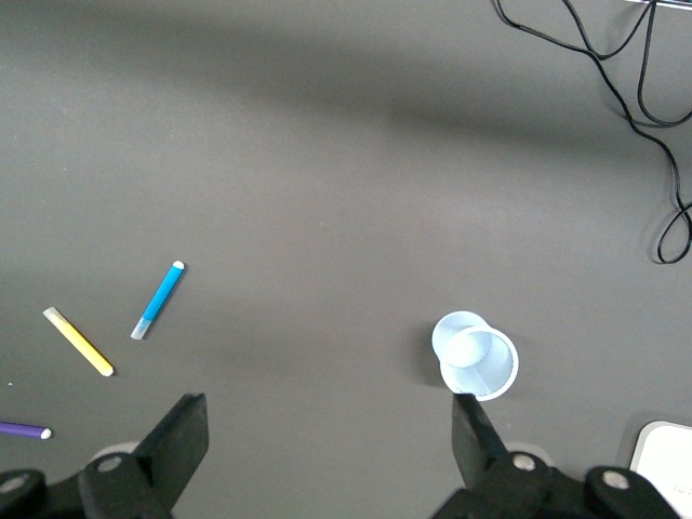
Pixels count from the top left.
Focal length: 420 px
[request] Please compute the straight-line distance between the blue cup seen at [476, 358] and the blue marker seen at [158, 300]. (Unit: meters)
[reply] 0.451 meters
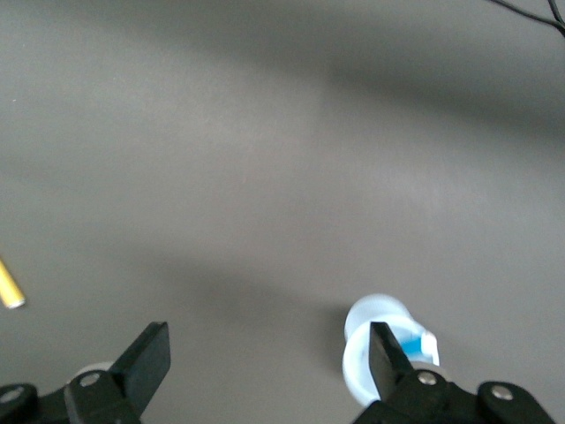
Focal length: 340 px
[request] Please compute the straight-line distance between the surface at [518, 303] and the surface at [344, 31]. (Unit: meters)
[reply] 0.397 meters
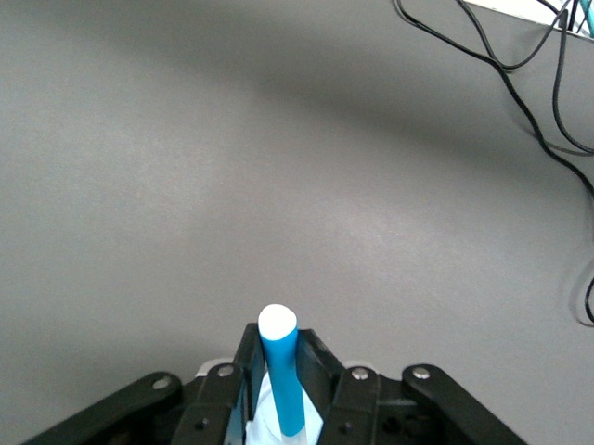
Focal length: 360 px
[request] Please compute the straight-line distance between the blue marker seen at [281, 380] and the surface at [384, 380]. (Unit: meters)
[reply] 0.058 meters
